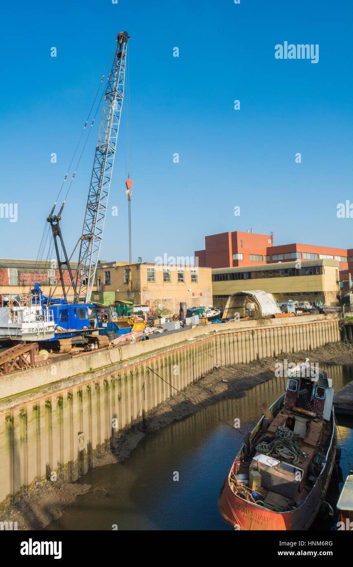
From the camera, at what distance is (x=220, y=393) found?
2731cm

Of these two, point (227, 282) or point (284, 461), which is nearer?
point (284, 461)

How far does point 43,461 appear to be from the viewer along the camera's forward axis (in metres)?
13.9

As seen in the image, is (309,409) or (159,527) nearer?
(159,527)

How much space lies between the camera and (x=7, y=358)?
53.0 ft

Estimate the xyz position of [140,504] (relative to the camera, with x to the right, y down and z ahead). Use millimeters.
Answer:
(-1375, 8317, 13672)

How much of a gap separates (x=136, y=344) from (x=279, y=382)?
15.2 meters

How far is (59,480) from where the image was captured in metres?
14.2

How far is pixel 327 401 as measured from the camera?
53.0ft

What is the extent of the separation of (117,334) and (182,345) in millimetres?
5901

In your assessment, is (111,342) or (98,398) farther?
(111,342)

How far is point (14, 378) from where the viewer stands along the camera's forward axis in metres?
13.8

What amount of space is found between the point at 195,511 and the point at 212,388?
47.8 feet

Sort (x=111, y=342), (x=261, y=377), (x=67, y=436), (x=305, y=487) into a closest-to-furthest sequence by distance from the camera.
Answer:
(x=305, y=487) < (x=67, y=436) < (x=111, y=342) < (x=261, y=377)

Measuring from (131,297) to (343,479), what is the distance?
3779 centimetres

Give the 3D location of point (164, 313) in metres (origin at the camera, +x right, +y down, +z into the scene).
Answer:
(-1.58, 4.12, 49.28)

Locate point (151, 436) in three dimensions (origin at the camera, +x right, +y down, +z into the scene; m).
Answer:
(-1.34, 8.32, 19.72)

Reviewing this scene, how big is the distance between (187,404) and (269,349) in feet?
57.5

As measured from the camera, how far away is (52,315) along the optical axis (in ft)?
79.6

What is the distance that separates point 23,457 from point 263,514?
27.8 ft

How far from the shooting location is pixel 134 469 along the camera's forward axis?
16.2m

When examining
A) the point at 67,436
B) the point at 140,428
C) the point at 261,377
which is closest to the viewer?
the point at 67,436

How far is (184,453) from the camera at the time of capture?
17.9 m
